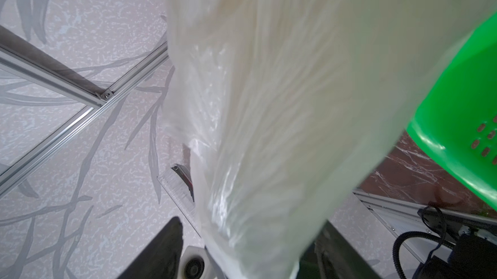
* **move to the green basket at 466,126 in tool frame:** right 16.0 centimeters; up 2.0 centimeters; forward 6.0 centimeters
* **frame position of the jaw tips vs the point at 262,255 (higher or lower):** higher
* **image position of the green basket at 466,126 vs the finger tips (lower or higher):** higher
